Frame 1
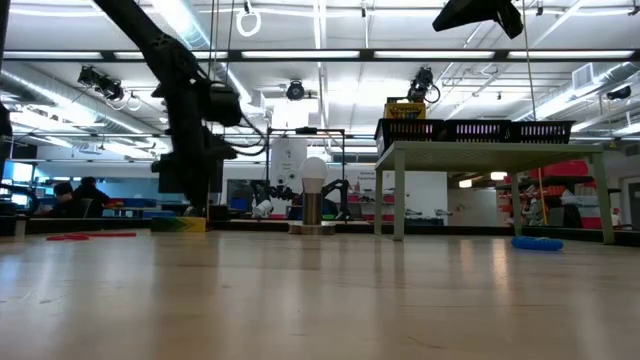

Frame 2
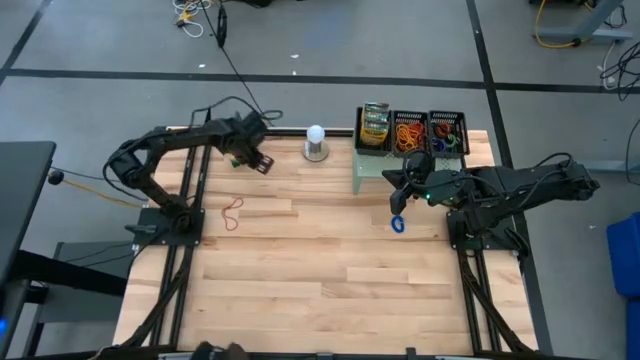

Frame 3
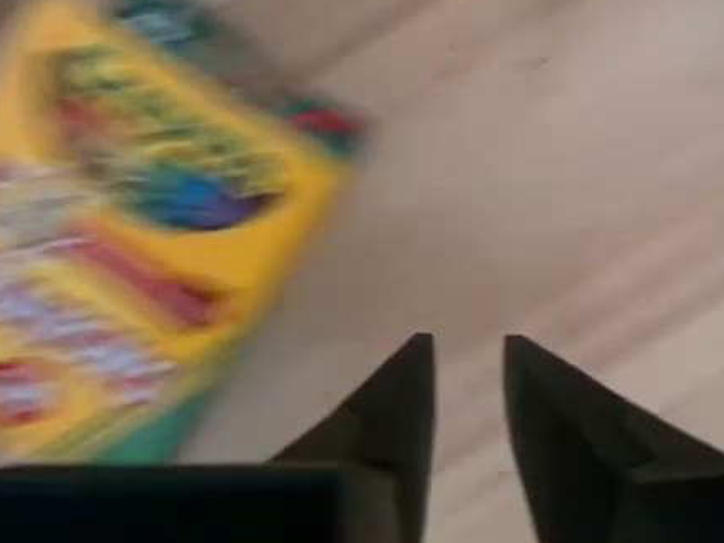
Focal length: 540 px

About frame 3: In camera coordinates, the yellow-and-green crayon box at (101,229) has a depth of 6.0 in.
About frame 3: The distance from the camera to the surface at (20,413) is 6.3 in.
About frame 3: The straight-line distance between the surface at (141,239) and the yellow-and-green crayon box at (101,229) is 0.4 in.
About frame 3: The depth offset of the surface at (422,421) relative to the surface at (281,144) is -2.8 in.
